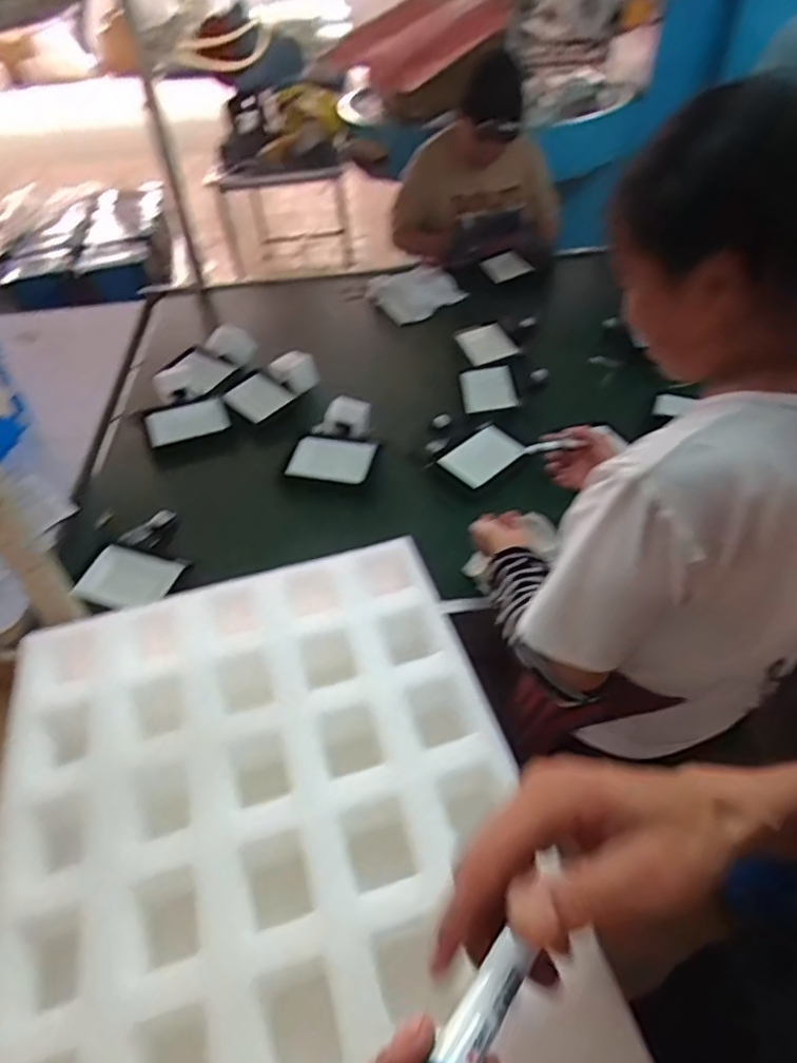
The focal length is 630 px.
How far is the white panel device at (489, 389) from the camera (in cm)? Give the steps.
Opposite edges: (461, 394), (514, 385)
Real span ≈ 11.7 cm
Apparent span = √((514 − 461)² + (394 − 385)²) = 54 px
Depth = focal length × real span / apparent span = 630 × 11.7 / 54 = 136.5 cm
